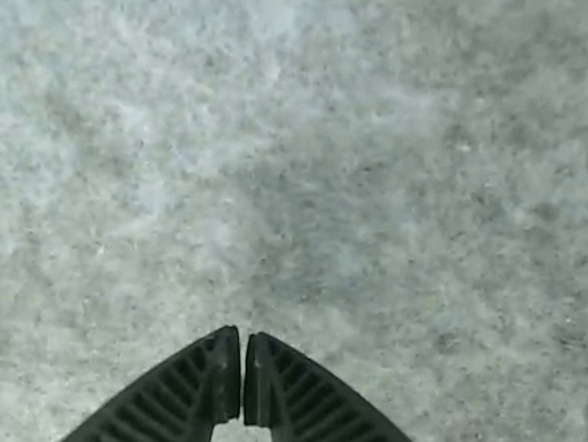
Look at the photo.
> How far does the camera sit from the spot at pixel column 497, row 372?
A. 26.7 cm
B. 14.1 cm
B
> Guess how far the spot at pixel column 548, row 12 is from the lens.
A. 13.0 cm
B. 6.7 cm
A
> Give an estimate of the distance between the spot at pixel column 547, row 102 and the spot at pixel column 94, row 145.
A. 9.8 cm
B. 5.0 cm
A
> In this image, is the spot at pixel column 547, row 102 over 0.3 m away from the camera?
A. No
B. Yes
A
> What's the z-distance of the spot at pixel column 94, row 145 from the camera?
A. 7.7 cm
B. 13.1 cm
B
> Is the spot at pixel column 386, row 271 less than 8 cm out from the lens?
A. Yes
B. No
B
